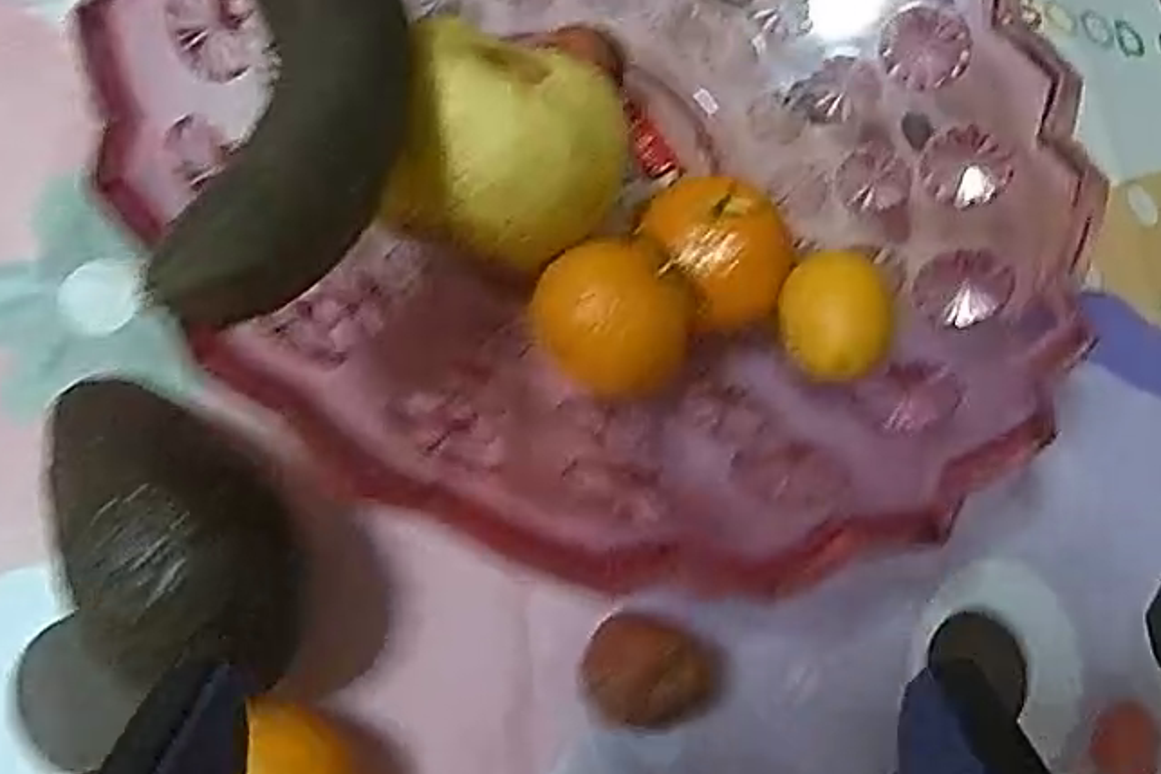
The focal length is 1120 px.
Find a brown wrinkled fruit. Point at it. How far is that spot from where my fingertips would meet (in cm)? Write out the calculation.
Where the fingertips would meet: pixel (557, 681), depth ≈ 13.1 cm
Brown wrinkled fruit: pixel (650, 668), depth ≈ 25.7 cm
Forward = object depth - fingertip depth = 25.7 - 13.1 = 12.6 cm
Right of the fingertips ≈ 2.2 cm
Down from the fingertips ≈ 3.1 cm
Total distance = sqrt(forward^2 + right^2 + down^2) = sqrt(12.6^2 + 2.2^2 + 3.1^2) = 13.2 cm
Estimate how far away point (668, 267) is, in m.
0.277
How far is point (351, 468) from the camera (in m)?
0.210
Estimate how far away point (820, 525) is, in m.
0.236
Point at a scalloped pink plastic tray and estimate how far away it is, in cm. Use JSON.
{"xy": [811, 26], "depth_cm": 34.2}
